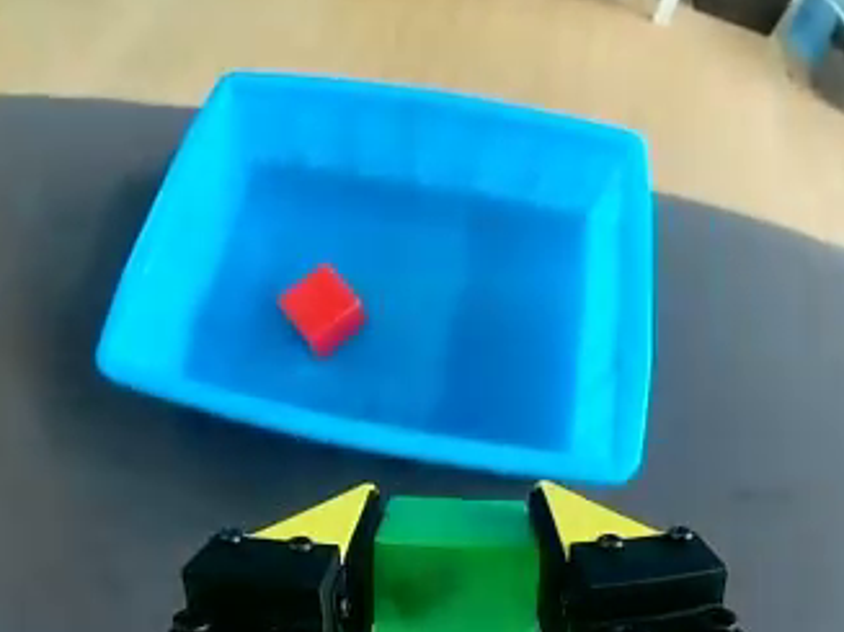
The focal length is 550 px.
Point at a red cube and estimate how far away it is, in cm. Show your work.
Pixel: (323, 308)
Opposite edges: (297, 330), (350, 290)
Apparent size = √((350 - 297)² + (330 - 290)²) = 66 px
Actual size ≈ 3.2 cm
Distance from the camera = focal length × actual size / apparent size = 550 × 3.2 / 66 = 26.7 cm
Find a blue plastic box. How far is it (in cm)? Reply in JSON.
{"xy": [489, 225], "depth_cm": 31.1}
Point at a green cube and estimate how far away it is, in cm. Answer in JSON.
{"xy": [455, 573], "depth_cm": 9.7}
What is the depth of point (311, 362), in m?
0.269
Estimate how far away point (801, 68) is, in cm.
152.2
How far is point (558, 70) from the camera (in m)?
1.353
